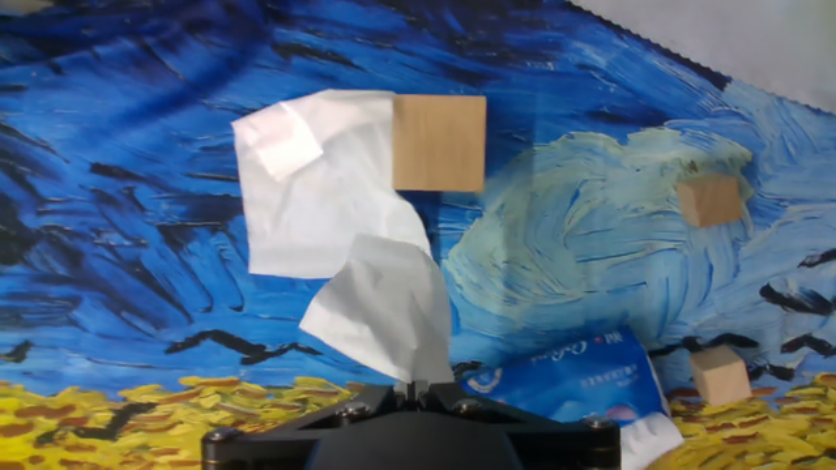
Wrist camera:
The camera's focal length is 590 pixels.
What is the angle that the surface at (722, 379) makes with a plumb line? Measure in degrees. 89°.
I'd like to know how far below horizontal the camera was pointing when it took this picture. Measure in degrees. 77°.
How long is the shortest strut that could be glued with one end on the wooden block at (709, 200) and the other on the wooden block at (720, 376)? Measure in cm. 9.9 cm.
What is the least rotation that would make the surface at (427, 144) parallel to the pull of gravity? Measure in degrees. 89°.
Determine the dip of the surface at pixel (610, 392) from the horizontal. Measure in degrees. 20°.
